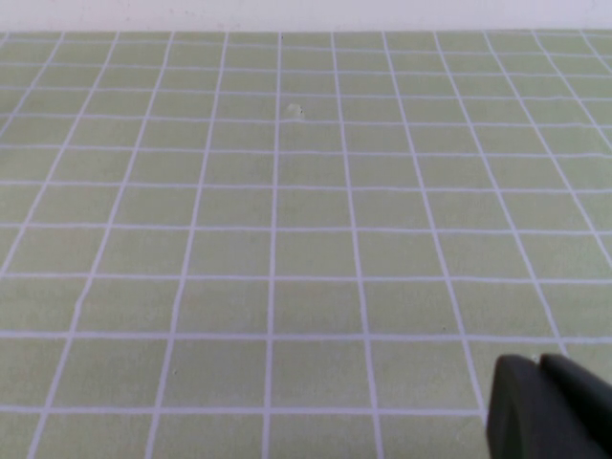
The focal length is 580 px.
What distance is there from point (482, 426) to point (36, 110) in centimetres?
40.2

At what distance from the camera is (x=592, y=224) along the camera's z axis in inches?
15.80

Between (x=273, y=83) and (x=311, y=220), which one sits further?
(x=273, y=83)

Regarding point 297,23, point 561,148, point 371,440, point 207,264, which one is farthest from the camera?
point 297,23

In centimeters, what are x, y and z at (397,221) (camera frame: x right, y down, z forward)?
(6.3, -1.4, 39.3)

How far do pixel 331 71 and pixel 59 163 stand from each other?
0.252m

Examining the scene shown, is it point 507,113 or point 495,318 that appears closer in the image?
point 495,318

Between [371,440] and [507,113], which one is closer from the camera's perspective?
[371,440]

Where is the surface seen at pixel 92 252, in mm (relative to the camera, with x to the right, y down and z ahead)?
(-130, 7, 358)

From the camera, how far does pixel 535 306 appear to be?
34.5cm

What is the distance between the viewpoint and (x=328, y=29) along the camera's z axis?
601mm

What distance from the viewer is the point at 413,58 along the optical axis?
559 millimetres

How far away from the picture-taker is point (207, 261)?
35.7cm

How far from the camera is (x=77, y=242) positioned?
364 mm

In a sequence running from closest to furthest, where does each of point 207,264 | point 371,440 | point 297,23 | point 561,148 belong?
point 371,440 → point 207,264 → point 561,148 → point 297,23

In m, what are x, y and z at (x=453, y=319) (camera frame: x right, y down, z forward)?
(0.086, 0.045, 0.334)

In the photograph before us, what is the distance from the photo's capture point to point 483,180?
429mm

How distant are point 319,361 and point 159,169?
0.197 metres

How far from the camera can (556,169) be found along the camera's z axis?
0.443 metres

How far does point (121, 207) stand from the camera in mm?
390

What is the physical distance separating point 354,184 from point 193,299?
0.151 metres

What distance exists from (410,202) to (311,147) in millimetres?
92

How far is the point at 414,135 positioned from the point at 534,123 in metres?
0.105
